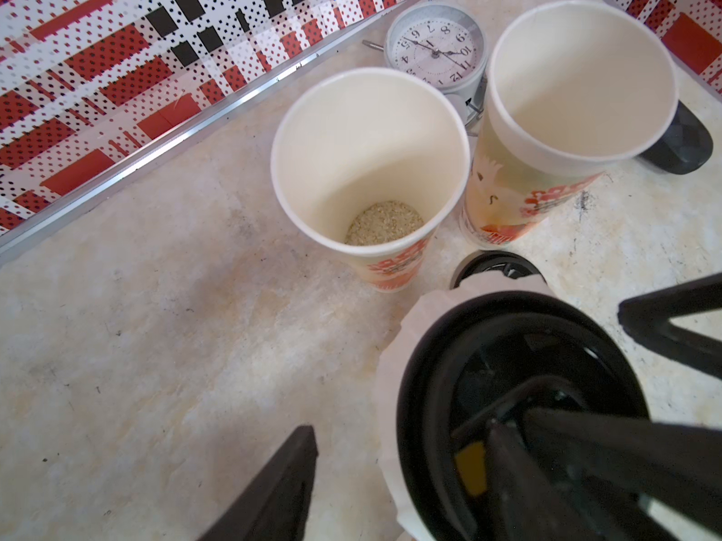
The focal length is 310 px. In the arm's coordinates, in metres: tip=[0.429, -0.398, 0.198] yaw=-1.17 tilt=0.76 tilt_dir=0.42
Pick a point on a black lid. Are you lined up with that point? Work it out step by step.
Black lid: pixel (427, 376)
Going straight down, the gripper lands at: (397, 436)
Error right in the image ≈ 0.010 m
Error up in the image ≈ 0.019 m
Image right, in the arm's axes = (cos(yaw), sin(yaw)) = (cos(-1.17), sin(-1.17)) = (0.390, -0.921)
Image up, in the arm's axes = (-sin(yaw), cos(yaw)) = (0.921, 0.390)
Move = error right · image right + error up · image up = 0.010 · (0.390, -0.921) + 0.019 · (0.921, 0.390) = (0.021, -0.002) m
Target = tip + move = (0.429, -0.398) + (0.021, -0.002) = (0.450, -0.400) m
Distance to move = √(0.021² + (-0.002)²) = 0.021 m
Lined up (within 0.02 m)? 0.021 ≥ 0.02, so no
